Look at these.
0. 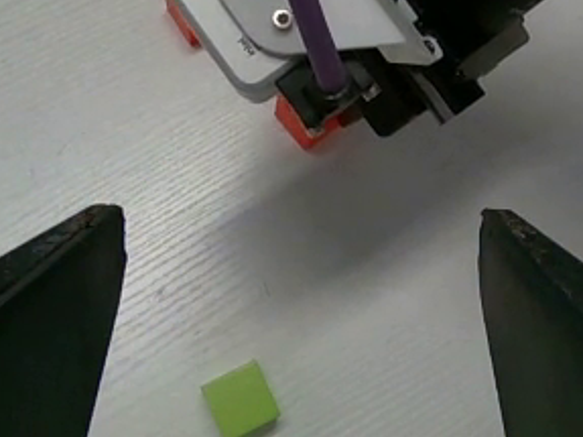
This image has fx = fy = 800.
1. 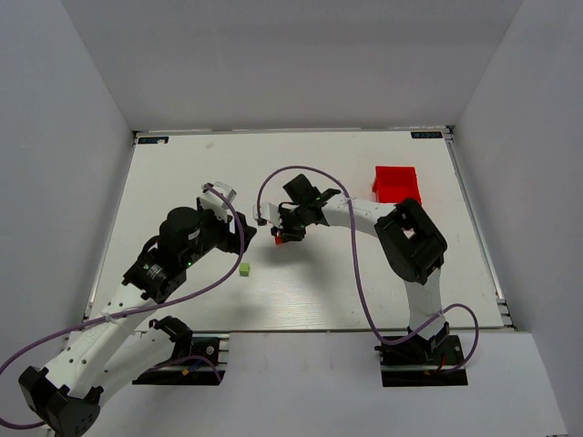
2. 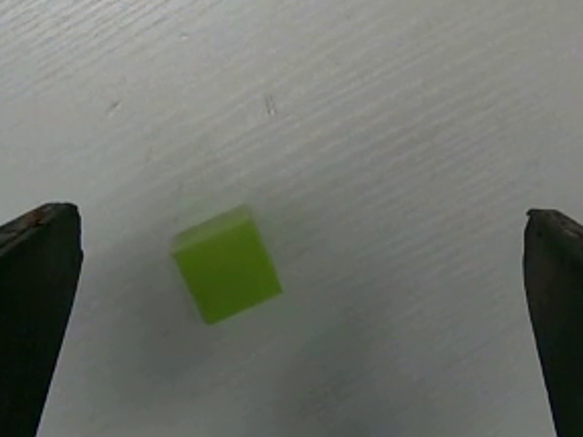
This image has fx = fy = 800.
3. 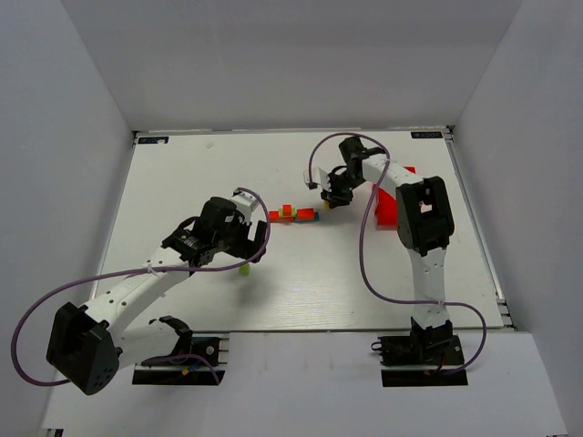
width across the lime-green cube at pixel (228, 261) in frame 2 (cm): 2.7
